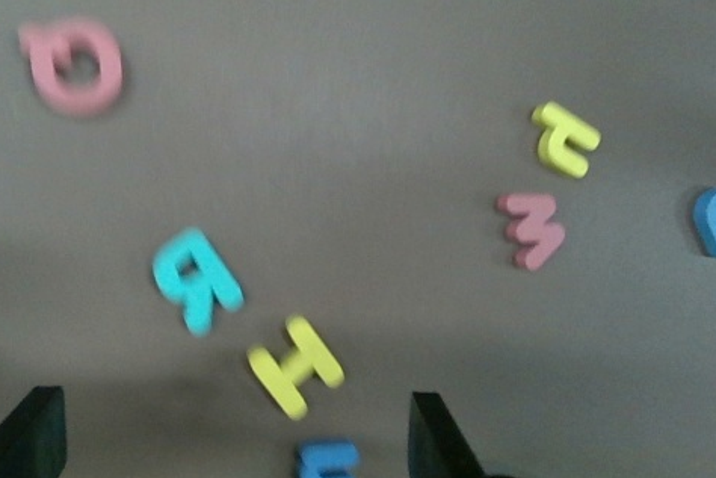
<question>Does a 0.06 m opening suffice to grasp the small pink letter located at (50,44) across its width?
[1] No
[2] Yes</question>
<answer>2</answer>
